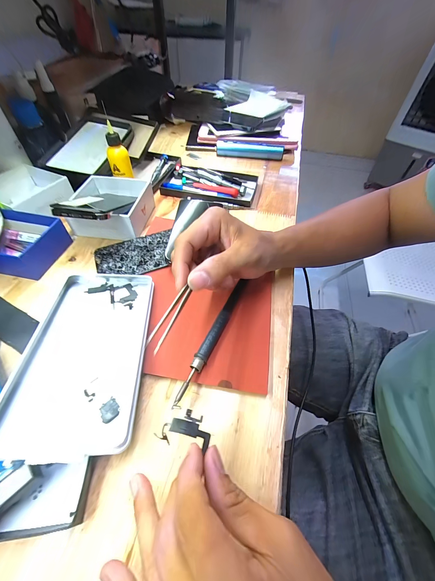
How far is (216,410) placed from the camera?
21.9cm

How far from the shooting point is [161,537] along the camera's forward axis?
0.120 metres

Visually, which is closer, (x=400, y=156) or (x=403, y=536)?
(x=403, y=536)

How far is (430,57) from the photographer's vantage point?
1.111 metres

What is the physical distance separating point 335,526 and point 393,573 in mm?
63

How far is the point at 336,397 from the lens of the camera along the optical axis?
40.6 centimetres

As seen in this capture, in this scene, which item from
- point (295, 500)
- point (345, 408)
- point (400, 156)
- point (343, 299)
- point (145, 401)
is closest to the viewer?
point (145, 401)

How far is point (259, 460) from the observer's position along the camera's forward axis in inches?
7.68

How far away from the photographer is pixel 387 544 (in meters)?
0.274

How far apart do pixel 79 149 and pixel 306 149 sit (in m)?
1.877

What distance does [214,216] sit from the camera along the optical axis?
0.722ft

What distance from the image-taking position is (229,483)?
0.477ft

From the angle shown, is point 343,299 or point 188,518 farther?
point 343,299

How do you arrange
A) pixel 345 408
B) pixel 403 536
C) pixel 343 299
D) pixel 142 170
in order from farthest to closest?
pixel 343 299 → pixel 142 170 → pixel 345 408 → pixel 403 536

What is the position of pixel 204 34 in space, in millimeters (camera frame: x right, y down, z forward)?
(-58, -1125, 1026)

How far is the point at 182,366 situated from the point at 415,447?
26.5 centimetres

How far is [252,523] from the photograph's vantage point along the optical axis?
0.426 feet

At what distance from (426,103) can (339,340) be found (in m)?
1.596

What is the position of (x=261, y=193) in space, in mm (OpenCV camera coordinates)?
(84, -186, 447)

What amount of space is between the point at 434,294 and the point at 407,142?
117.3 cm

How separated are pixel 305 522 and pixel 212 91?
1.078 meters

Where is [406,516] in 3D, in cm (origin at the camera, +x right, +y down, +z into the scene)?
(21.8, 26.0, 26.9)
